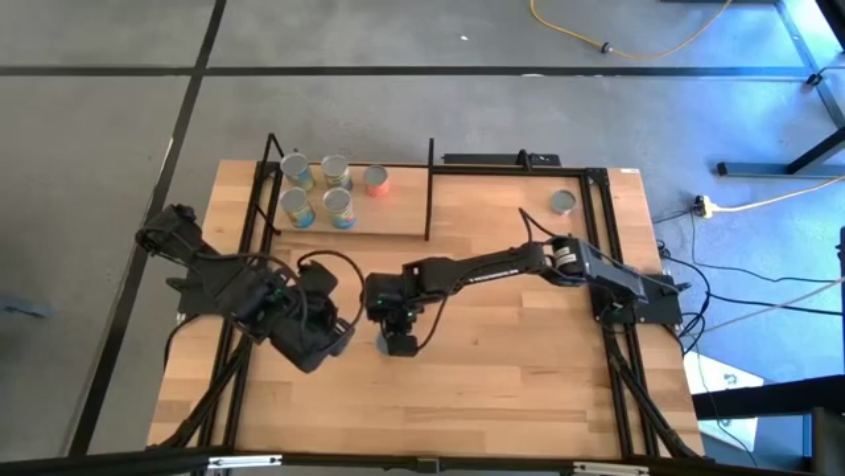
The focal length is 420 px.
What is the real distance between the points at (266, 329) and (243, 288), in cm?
6.6
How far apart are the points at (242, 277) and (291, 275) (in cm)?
17.9
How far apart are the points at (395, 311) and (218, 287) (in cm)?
39.0
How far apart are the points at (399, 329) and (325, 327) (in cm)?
23.7
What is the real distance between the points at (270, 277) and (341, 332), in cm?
16.3
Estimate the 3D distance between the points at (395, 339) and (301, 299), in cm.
26.8
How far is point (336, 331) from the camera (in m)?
0.667
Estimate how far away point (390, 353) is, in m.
0.851
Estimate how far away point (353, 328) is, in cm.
67.2
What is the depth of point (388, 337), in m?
0.862
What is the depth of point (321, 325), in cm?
68.4
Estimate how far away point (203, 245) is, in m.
0.582
